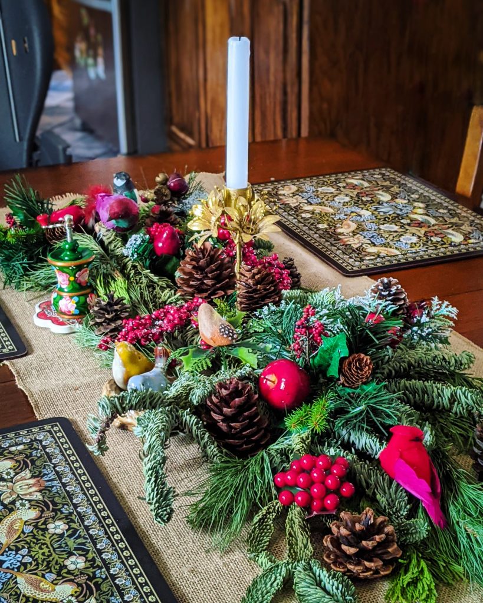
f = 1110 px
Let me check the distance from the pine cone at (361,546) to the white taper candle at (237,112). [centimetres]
51.7 centimeters
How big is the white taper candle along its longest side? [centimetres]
17.1 centimeters
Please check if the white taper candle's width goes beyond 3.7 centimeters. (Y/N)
N
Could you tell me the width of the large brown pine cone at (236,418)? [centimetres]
5.3 centimeters
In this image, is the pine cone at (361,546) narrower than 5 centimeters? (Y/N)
N
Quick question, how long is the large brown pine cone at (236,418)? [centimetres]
7.7 centimeters
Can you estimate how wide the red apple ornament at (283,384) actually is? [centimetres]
5.2 centimeters
